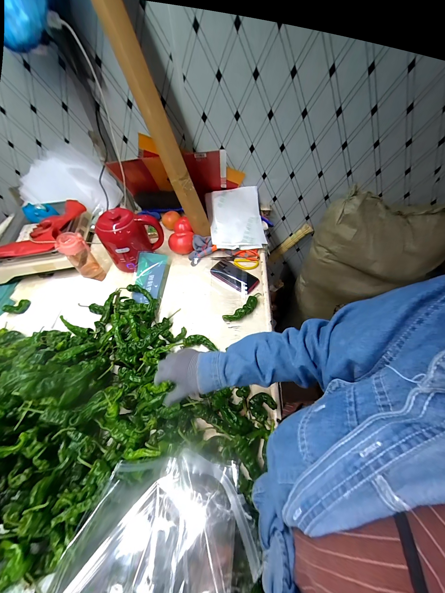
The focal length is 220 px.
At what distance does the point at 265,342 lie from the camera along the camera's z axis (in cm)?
39.7

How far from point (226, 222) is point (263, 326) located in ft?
1.580

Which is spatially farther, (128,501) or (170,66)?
(170,66)

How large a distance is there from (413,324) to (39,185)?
131.5 centimetres

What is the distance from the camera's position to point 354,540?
6.26 inches

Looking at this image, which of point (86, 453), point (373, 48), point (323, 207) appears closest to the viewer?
point (86, 453)

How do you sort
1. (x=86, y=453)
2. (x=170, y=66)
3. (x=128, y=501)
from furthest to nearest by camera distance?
(x=170, y=66) > (x=86, y=453) > (x=128, y=501)

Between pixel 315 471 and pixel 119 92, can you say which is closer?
pixel 315 471

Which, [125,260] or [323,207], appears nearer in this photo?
[125,260]

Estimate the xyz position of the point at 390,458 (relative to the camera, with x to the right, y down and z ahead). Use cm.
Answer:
(12.0, 11.6, 15.4)

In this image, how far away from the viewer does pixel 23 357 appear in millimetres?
518

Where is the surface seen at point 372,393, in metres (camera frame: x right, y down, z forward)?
(0.128, 0.083, 0.184)

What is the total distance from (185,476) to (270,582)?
0.529 feet

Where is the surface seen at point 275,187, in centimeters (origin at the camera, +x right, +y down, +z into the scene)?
(22.7, -46.0, 91.1)

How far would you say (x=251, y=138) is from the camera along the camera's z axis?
841mm

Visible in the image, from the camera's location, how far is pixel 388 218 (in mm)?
773

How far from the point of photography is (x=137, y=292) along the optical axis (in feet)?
2.397

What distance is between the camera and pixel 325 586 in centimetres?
17.2

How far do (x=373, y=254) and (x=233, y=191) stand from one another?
0.621 m

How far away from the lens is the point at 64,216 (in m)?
0.832

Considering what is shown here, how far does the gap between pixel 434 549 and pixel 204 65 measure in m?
1.146

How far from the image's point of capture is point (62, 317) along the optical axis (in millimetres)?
672

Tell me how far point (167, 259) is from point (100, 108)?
1.923ft
